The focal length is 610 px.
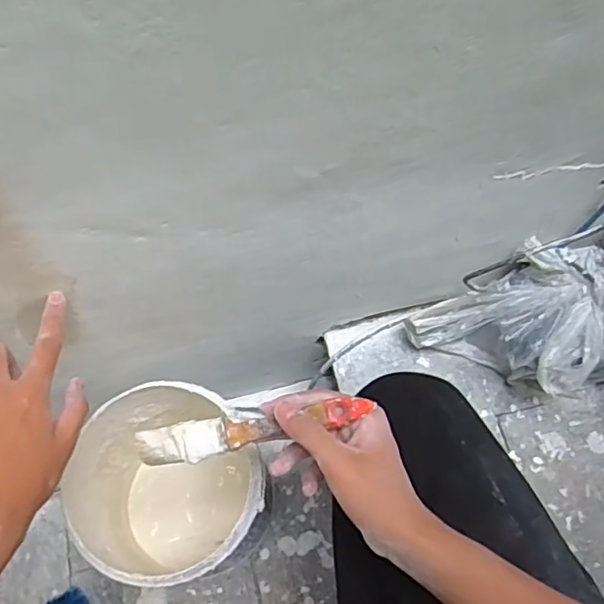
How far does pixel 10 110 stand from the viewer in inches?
13.28

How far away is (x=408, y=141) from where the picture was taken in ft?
1.415

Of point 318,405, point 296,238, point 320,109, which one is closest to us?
point 320,109

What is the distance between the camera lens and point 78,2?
0.292 meters

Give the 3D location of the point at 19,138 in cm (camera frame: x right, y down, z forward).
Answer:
(-15.6, -9.0, 35.7)

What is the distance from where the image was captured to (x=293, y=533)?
73.4 cm

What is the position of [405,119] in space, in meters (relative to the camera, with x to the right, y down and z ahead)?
(0.070, -0.122, 0.411)

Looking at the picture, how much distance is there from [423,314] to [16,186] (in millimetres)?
412

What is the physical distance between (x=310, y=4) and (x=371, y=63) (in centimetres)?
6.1

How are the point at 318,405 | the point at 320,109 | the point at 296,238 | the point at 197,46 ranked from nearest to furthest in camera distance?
the point at 197,46 < the point at 320,109 < the point at 318,405 < the point at 296,238

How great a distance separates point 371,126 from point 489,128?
9.4cm

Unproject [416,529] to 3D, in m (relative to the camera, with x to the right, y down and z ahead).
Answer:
(0.076, 0.150, 0.393)

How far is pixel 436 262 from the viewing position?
1.978 feet

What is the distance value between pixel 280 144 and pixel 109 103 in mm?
109

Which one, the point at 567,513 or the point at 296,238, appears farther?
the point at 567,513

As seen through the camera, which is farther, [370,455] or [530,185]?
[530,185]

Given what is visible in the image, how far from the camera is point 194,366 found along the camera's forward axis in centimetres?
66.0

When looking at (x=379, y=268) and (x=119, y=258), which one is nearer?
(x=119, y=258)

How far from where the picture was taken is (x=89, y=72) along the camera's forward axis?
0.328m

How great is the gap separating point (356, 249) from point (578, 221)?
0.768ft

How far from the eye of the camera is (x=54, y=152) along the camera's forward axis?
1.213 feet

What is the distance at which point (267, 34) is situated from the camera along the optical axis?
1.086ft

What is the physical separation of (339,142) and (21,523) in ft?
1.050
